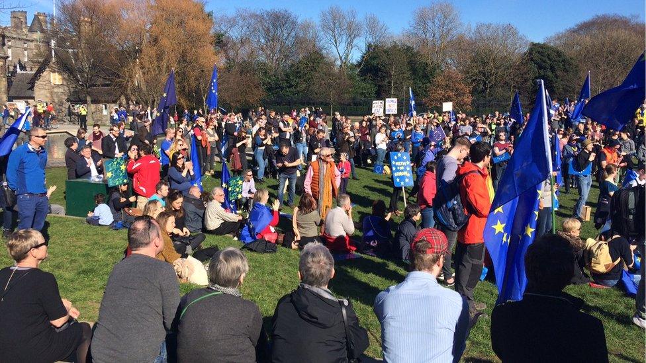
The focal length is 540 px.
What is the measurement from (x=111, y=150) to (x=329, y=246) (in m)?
8.01

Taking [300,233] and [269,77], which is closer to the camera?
[300,233]

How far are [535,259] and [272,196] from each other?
38.8 feet

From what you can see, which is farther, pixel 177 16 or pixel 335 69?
pixel 335 69

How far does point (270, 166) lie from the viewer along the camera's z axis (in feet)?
55.2

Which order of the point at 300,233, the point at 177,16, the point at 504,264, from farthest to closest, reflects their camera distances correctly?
the point at 177,16 → the point at 300,233 → the point at 504,264

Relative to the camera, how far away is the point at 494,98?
49.9 m

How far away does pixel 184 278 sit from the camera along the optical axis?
713 centimetres

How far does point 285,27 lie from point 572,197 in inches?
2441

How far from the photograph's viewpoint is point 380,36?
72.3 m

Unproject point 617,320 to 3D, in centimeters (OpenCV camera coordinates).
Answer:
(367, 174, 677)

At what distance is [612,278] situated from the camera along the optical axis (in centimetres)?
787

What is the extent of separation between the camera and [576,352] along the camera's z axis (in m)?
2.68

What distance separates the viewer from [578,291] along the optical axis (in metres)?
7.73

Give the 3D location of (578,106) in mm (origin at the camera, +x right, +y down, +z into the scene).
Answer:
(8621, -2543, 18266)

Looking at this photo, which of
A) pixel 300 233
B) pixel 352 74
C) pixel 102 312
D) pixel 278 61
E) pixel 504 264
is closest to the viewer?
pixel 102 312

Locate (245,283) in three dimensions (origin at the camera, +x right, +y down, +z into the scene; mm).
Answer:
(-1063, 1414, 7469)

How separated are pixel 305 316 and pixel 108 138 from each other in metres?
12.4

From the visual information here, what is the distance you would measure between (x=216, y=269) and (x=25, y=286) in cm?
150

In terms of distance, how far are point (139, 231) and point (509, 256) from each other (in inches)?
140

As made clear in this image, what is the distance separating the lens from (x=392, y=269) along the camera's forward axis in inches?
346

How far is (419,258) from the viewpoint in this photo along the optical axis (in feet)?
13.2

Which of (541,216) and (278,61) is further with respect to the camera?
(278,61)
